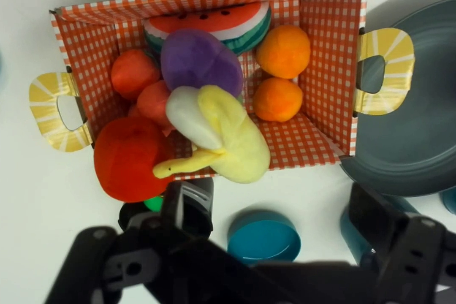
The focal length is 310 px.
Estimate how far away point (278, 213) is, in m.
0.480
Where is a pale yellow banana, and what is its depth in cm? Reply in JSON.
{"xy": [243, 148], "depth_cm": 26.0}
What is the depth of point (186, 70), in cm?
26.3
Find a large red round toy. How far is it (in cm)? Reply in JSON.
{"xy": [127, 160], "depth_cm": 26.5}
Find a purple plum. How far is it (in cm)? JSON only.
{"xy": [199, 63], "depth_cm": 26.0}
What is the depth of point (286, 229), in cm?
47.8
